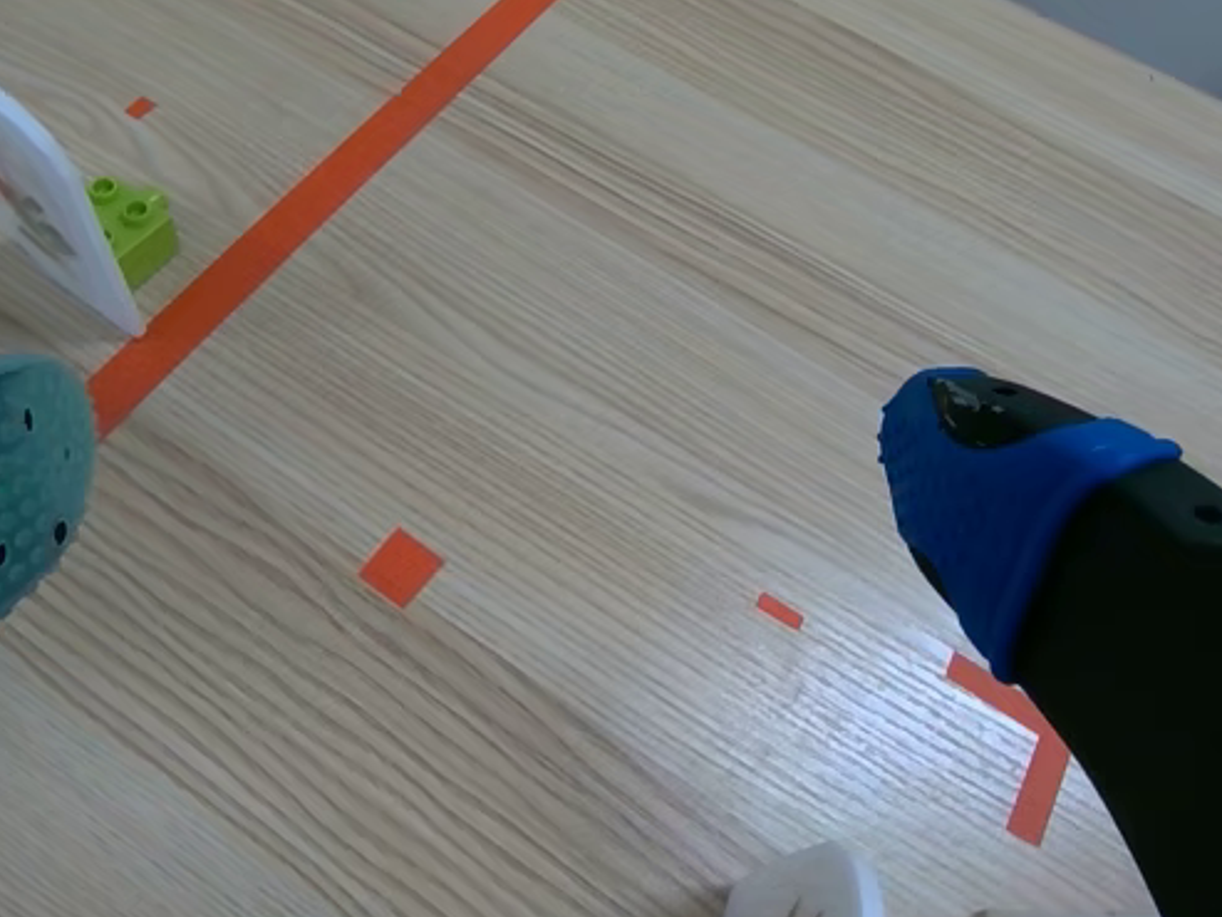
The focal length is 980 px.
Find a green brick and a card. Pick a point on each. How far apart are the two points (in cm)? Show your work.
Green brick: pixel (135, 226), depth ≈ 33.2 cm
Card: pixel (28, 192), depth ≈ 29.0 cm
Offset in the image plane ≈ 1.4 cm
Depth offset = 33.2 - 29.0 = 4.2 cm
Total distance = √(offset in the image plane² + depth offset²) = √(1.4² + 4.2²) = 4.4 cm
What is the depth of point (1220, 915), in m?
0.071
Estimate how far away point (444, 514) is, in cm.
31.3
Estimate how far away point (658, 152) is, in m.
0.397
